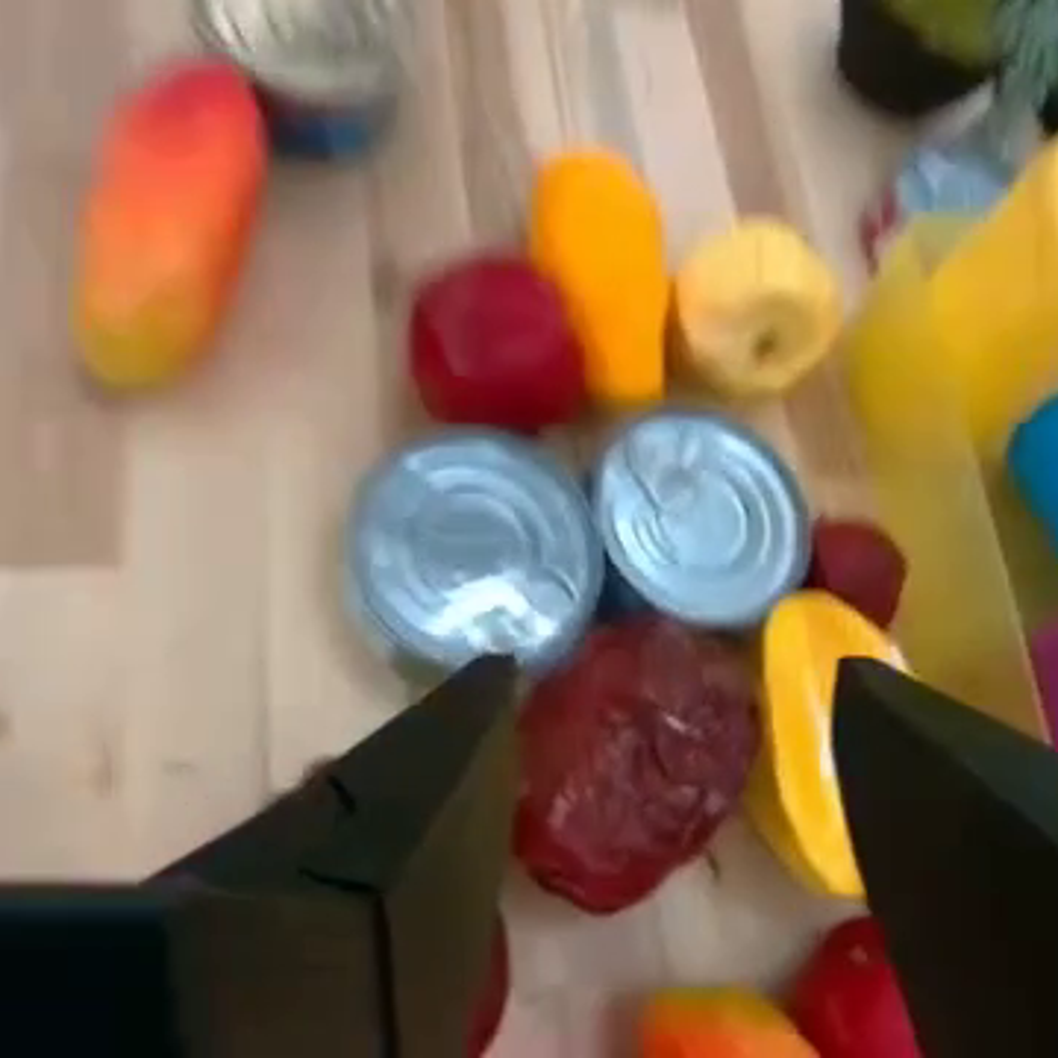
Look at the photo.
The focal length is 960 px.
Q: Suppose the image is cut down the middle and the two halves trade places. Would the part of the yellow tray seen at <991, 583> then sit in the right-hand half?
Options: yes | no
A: no
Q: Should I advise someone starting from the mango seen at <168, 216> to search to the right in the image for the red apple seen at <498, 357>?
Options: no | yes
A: yes
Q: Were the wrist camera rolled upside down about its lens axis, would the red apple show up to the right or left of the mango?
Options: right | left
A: left
